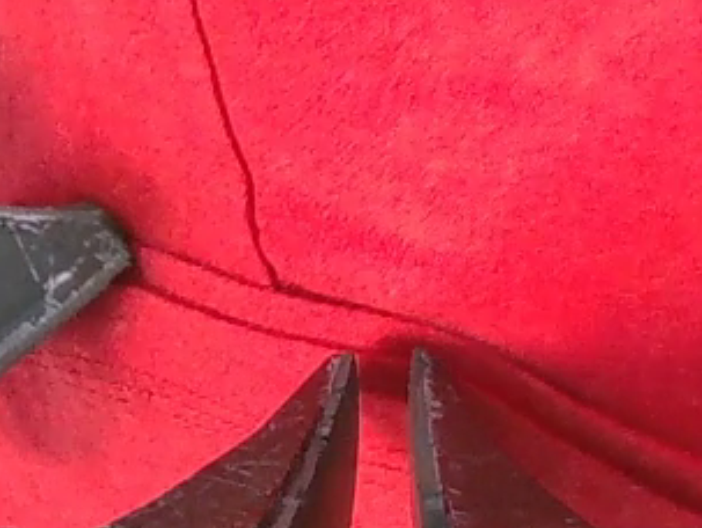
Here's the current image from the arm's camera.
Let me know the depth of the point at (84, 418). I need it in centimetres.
20.7 cm
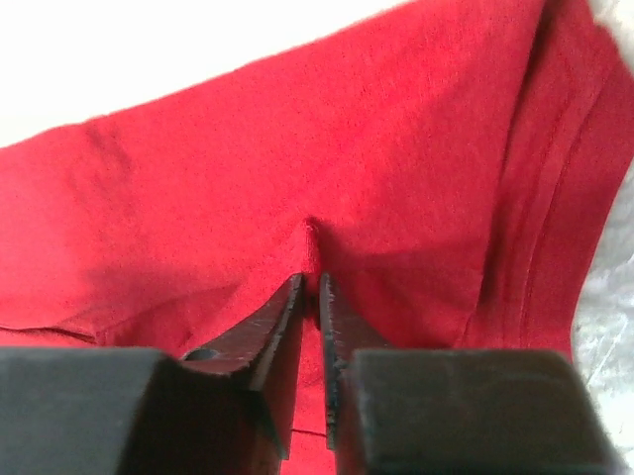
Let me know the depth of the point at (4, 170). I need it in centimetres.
23.5 cm
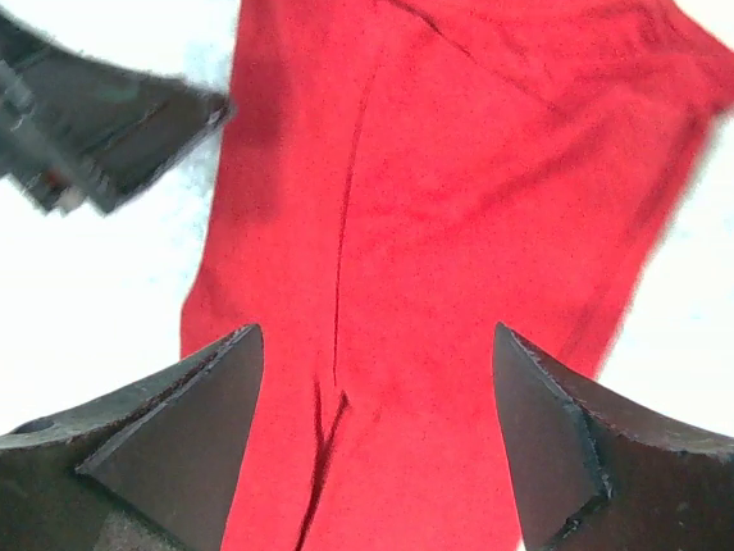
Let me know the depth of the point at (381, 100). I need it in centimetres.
27.9 cm
